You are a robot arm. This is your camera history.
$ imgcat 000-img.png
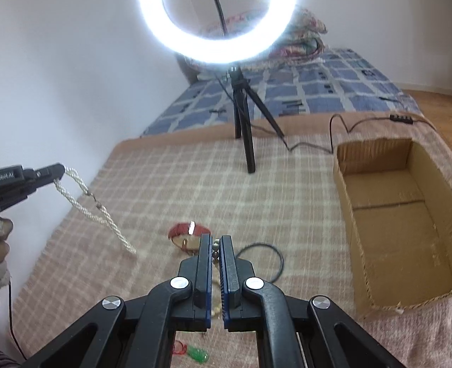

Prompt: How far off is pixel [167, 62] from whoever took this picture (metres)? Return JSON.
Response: {"value_m": 0.966}

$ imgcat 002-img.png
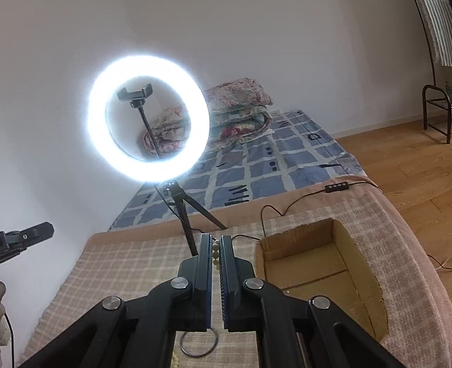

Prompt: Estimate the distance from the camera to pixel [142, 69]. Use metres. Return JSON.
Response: {"value_m": 0.325}

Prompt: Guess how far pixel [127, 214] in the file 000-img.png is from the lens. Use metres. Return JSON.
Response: {"value_m": 0.430}

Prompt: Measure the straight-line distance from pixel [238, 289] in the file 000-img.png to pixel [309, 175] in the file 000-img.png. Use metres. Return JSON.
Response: {"value_m": 0.340}

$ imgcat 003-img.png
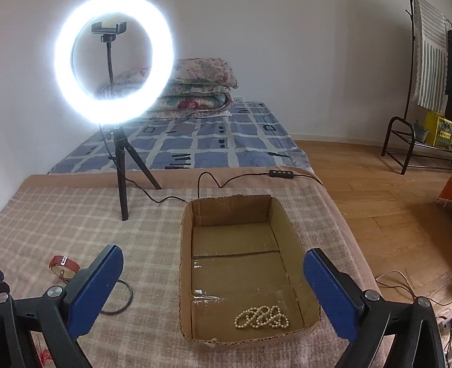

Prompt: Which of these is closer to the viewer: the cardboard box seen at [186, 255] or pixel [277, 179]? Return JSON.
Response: {"value": "cardboard box seen at [186, 255]"}

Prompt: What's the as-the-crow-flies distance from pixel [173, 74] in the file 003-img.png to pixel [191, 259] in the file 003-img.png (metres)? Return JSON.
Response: {"value_m": 0.971}

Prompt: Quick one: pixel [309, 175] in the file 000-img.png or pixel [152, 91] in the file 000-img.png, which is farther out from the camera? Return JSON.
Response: {"value": "pixel [152, 91] in the file 000-img.png"}

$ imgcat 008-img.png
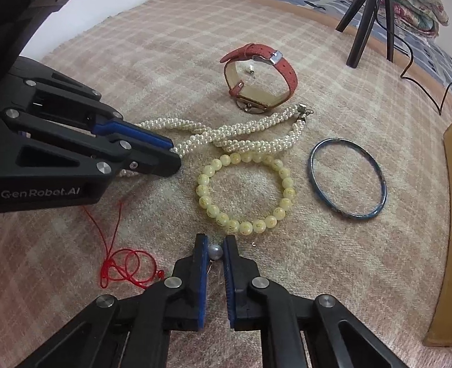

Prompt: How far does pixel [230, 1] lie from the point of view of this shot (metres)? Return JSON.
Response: {"value_m": 0.339}

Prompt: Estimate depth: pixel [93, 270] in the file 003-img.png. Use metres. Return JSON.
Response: {"value_m": 0.074}

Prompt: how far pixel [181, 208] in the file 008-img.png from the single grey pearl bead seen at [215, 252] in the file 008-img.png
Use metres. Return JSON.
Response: {"value_m": 0.036}

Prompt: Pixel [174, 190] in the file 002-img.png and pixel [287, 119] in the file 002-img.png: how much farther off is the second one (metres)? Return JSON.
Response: {"value_m": 0.888}

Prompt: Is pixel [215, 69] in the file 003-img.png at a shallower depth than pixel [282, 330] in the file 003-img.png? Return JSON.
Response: {"value": false}

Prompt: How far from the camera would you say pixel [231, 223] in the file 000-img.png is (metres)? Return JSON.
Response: {"value_m": 0.347}

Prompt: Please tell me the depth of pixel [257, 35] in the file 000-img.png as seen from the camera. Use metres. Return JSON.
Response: {"value_m": 0.294}

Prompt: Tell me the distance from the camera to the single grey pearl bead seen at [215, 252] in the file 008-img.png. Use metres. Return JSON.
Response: {"value_m": 0.117}

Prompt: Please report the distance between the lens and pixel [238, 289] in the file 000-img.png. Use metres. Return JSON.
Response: {"value_m": 0.074}

